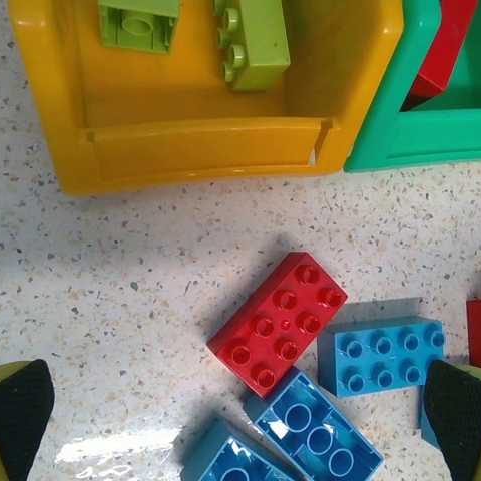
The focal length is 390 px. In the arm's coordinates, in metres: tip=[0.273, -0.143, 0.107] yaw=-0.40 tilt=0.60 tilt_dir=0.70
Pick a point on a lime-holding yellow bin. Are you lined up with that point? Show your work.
Lime-holding yellow bin: pixel (94, 109)
Going straight down, the gripper lands at: (179, 322)
Offset right in the picture ≈ -0.040 m
Offset up in the picture ≈ 0.098 m
Picture right, in the arm's axes = (cos(yaw), sin(yaw)) = (cos(-0.40), sin(-0.40)) = (0.921, -0.389)
Picture up, in the arm's axes = (-sin(yaw), cos(yaw)) = (0.389, 0.921)
Move = offset right × picture right + offset up × picture up = -0.040 × (0.921, -0.389) + 0.098 × (0.389, 0.921) = (0.001, 0.106) m
Goal = tip + move = (0.273, -0.143) + (0.001, 0.106) = (0.274, -0.037) m
Distance to move = √(0.001² + 0.106²) = 0.106 m
Lined up (within 0.02 m)? 0.106 ≥ 0.02, so no
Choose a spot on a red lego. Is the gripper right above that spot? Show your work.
Red lego: pixel (281, 318)
Going straight down, the gripper lands at: (179, 322)
Offset right in the picture ≈ 0.044 m
Offset up in the picture ≈ 0.003 m
Picture right, in the arm's axes = (cos(yaw), sin(yaw)) = (cos(-0.40), sin(-0.40)) = (0.921, -0.389)
Picture up, in the arm's axes = (-sin(yaw), cos(yaw)) = (0.389, 0.921)
Move = offset right × picture right + offset up × picture up = 0.044 × (0.921, -0.389) + 0.003 × (0.389, 0.921) = (0.042, -0.014) m
Goal = tip + move = (0.273, -0.143) + (0.042, -0.014) = (0.315, -0.157) m
Distance to move = √(0.042² + (-0.014)²) = 0.044 m
Lined up (within 0.02 m)? 0.044 ≥ 0.02, so no
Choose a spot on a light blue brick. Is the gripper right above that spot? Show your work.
Light blue brick: pixel (227, 455)
Going straight down, the gripper lands at: (179, 322)
Offset right in the picture ≈ 0.020 m
Offset up in the picture ≈ -0.057 m
Picture right, in the arm's axes = (cos(yaw), sin(yaw)) = (cos(-0.40), sin(-0.40)) = (0.921, -0.389)
Picture up, in the arm's axes = (-sin(yaw), cos(yaw)) = (0.389, 0.921)
Move = offset right × picture right + offset up × picture up = 0.020 × (0.921, -0.389) + (-0.057) × (0.389, 0.921) = (-0.004, -0.060) m
Goal = tip + move = (0.273, -0.143) + (-0.004, -0.060) = (0.269, -0.203) m
Distance to move = √((-0.004)² + (-0.060)²) = 0.060 m
Lined up (within 0.02 m)? 0.060 ≥ 0.02, so no
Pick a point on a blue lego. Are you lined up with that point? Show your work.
Blue lego: pixel (372, 356)
Going straight down, the gripper lands at: (179, 322)
Offset right in the picture ≈ 0.092 m
Offset up in the picture ≈ -0.018 m
Picture right, in the arm's axes = (cos(yaw), sin(yaw)) = (cos(-0.40), sin(-0.40)) = (0.921, -0.389)
Picture up, in the arm's axes = (-sin(yaw), cos(yaw)) = (0.389, 0.921)
Move = offset right × picture right + offset up × picture up = 0.092 × (0.921, -0.389) + (-0.018) × (0.389, 0.921) = (0.078, -0.052) m
Goal = tip + move = (0.273, -0.143) + (0.078, -0.052) = (0.351, -0.195) m
Distance to move = √(0.078² + (-0.052)²) = 0.094 m
Lined up (within 0.02 m)? 0.094 ≥ 0.02, so no
